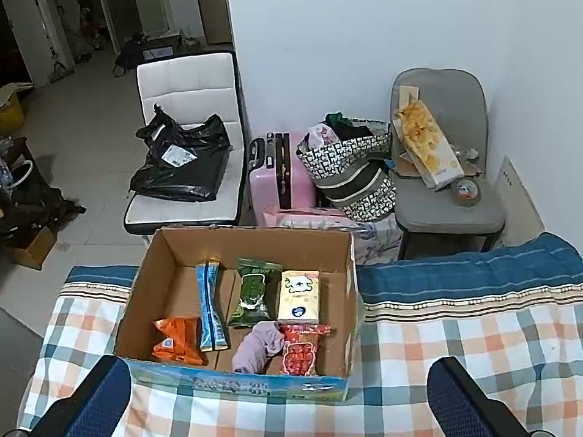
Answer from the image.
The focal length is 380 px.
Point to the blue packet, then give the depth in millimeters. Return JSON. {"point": [210, 306], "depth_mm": 602}
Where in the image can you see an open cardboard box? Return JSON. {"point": [143, 291]}
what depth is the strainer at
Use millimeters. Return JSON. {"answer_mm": null}
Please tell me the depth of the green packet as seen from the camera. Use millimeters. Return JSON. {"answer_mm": 590}
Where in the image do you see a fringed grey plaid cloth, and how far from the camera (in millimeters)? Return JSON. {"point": null, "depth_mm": null}
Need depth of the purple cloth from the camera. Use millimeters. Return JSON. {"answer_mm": 541}
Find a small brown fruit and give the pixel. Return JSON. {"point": null}
